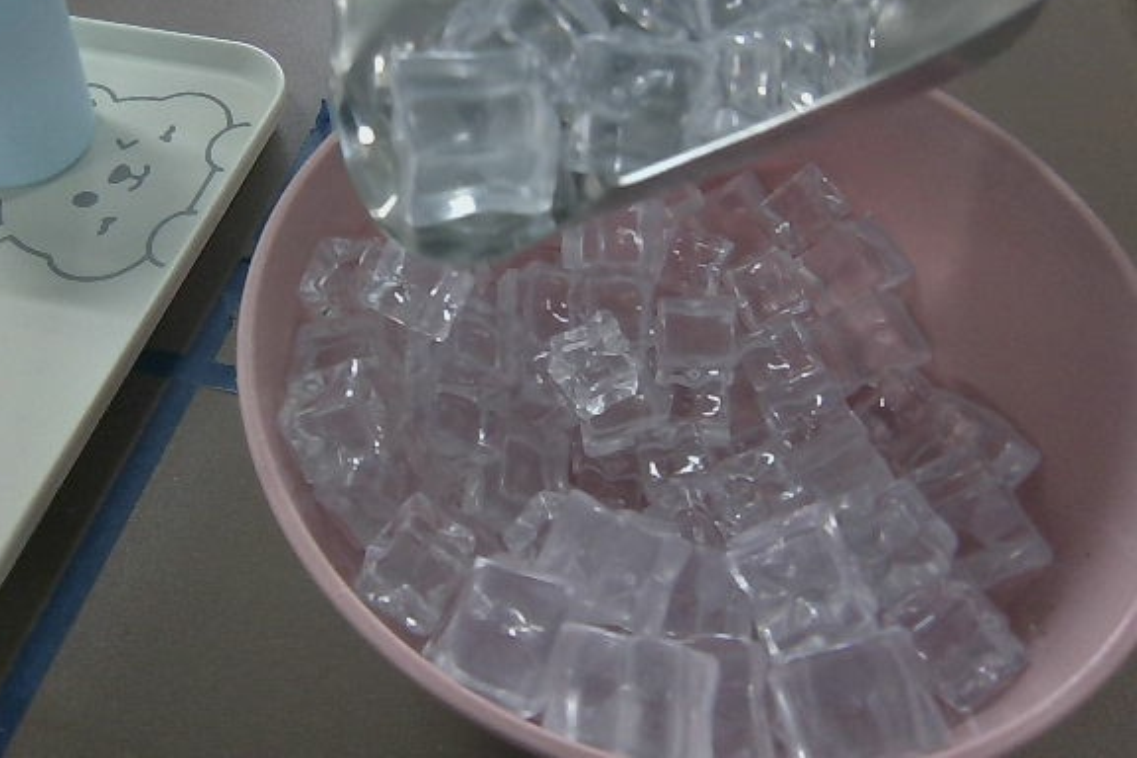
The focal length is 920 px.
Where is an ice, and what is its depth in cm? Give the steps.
Position in the image: (494, 640)
Endpoints: (453, 605), (550, 653)
Span in pixels = √((550 - 453)² + (653 - 605)²) = 108 px
Physical span ≈ 2.0 cm
Depth = focal length · physical span / span in pixels = 920 · 2.0 / 108 = 17.0 cm
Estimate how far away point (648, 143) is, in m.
0.20
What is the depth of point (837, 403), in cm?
23.9
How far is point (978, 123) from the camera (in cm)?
24.1
